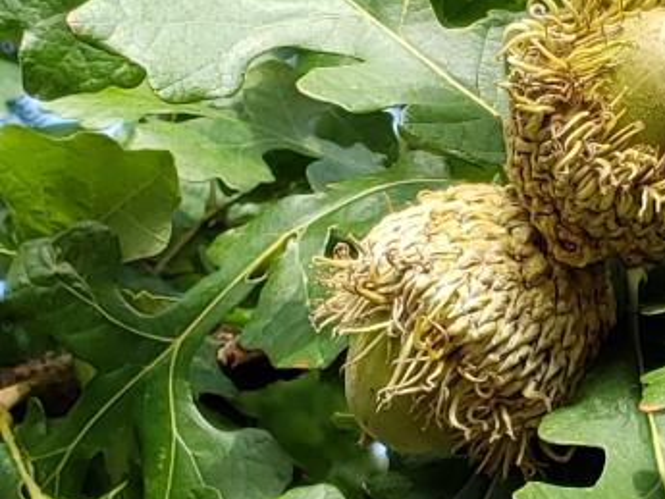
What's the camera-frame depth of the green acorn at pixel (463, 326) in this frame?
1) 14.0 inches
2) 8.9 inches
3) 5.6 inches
1)
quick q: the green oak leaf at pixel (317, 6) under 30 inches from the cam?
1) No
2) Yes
2)
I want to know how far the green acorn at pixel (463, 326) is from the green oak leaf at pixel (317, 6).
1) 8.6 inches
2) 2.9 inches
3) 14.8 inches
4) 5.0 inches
2)
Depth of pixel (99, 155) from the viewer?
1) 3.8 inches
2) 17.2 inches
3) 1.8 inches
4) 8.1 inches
2)
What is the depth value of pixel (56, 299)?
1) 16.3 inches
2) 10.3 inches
1)
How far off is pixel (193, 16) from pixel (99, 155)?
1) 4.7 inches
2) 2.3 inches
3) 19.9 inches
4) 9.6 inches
2)
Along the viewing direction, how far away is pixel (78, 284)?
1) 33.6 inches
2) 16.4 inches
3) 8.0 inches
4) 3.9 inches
2)
